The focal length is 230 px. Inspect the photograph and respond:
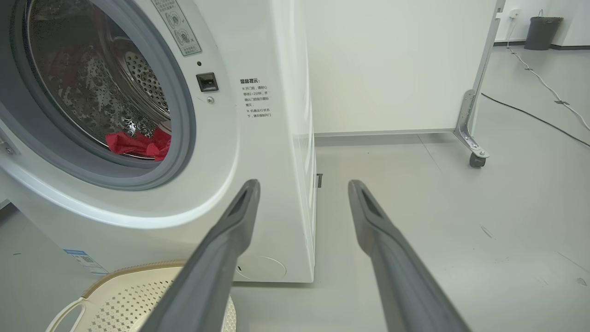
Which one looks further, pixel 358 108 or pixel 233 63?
pixel 358 108

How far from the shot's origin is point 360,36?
70.4 cm

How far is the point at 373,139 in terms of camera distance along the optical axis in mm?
1031

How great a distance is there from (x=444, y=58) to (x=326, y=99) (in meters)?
0.406

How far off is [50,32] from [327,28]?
2.277 ft

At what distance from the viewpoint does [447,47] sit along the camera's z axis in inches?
27.54

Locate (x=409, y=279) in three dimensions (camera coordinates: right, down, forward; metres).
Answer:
(0.033, 0.028, 0.064)

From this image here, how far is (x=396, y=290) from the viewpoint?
0.205ft

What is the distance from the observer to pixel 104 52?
57.4 cm

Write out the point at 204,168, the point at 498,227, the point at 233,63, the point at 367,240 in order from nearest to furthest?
the point at 367,240
the point at 233,63
the point at 204,168
the point at 498,227

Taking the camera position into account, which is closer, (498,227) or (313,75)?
(498,227)

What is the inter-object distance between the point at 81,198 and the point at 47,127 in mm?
134

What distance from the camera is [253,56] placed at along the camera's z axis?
233mm

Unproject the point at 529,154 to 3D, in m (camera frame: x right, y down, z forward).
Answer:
(0.871, -0.106, 0.787)

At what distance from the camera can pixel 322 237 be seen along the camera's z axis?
24.76 inches

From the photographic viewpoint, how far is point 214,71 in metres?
0.257

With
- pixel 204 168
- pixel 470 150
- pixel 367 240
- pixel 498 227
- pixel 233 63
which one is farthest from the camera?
pixel 470 150

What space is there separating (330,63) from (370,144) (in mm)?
397

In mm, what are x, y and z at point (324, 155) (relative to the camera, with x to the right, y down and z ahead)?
(131, -123, 977)

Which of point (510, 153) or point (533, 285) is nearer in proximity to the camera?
point (533, 285)

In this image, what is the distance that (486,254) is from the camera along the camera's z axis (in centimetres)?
51.5

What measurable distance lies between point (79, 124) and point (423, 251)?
2.645 feet

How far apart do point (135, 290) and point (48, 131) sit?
0.344m
